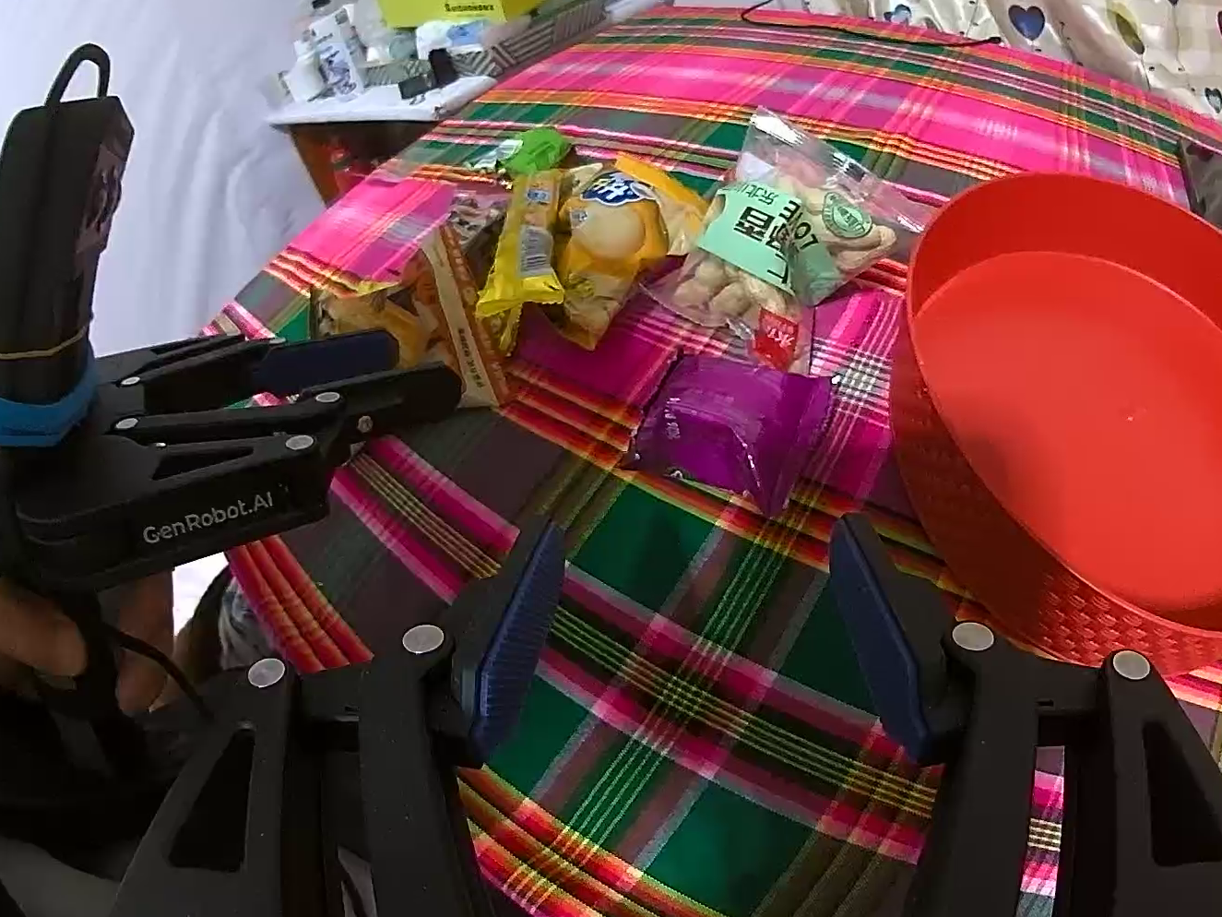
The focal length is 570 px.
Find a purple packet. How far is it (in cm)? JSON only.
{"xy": [733, 430], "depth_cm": 17.8}
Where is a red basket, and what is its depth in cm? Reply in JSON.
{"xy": [973, 490], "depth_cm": 13.7}
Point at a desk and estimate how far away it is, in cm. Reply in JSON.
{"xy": [696, 785], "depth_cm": 13.7}
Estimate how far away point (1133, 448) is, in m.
0.176
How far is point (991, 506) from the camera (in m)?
0.130
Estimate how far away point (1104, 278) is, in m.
0.232
